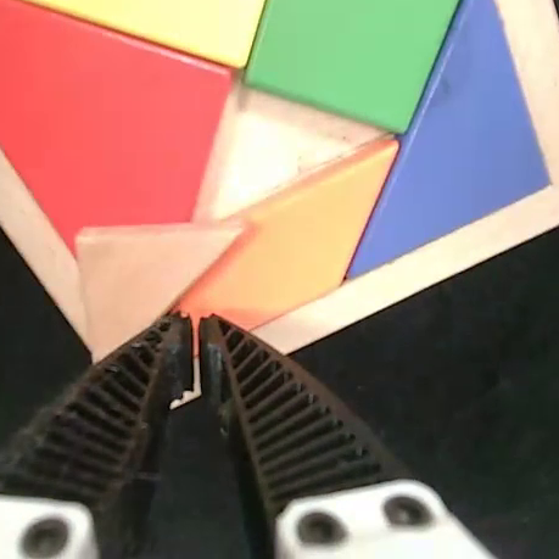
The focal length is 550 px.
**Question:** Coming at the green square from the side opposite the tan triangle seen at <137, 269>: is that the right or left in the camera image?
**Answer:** right

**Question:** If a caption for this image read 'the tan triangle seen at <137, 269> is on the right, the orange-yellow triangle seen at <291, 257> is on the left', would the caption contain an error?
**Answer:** yes

